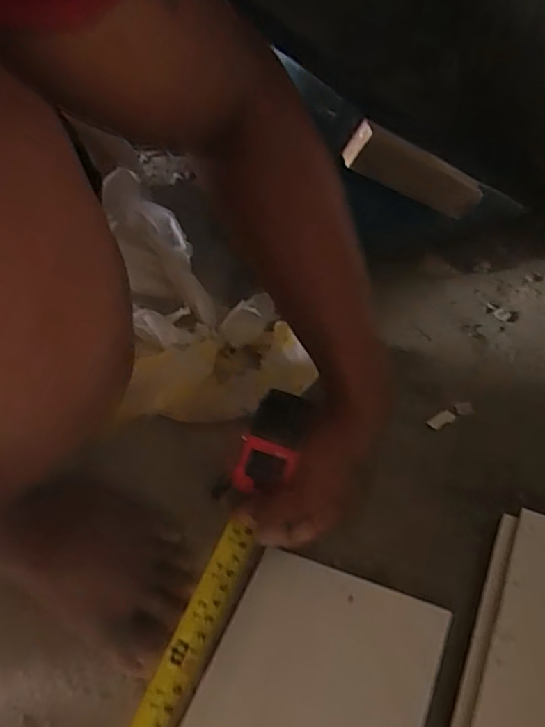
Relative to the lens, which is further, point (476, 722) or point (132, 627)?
point (132, 627)

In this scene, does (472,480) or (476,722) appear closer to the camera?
(476,722)

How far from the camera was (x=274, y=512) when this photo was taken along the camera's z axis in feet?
1.18

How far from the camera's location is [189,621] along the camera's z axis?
34.2 centimetres

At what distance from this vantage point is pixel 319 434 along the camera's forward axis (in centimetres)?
35.9

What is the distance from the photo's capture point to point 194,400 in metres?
0.49

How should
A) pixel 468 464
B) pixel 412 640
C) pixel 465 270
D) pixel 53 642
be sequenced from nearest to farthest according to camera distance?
pixel 412 640
pixel 53 642
pixel 468 464
pixel 465 270

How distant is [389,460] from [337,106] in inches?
11.92

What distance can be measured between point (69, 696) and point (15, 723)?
0.123 feet

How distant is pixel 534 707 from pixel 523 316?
368 millimetres

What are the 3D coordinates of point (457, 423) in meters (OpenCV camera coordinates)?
(0.170, 0.055, 0.479)

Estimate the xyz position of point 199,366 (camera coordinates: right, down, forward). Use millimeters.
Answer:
(-66, 3, 518)

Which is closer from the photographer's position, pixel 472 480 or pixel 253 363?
pixel 472 480

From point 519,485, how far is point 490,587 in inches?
3.97

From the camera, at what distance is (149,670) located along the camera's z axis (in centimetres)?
37.9

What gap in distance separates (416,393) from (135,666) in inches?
12.34

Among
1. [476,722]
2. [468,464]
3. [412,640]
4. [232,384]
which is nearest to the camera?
[476,722]

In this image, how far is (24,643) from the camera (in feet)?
1.35

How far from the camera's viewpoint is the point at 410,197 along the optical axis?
503mm

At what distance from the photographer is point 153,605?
398mm

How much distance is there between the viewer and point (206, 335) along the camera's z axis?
534mm

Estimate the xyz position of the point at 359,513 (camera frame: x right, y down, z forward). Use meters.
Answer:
(0.071, 0.121, 0.429)

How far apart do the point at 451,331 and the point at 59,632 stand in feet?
1.44
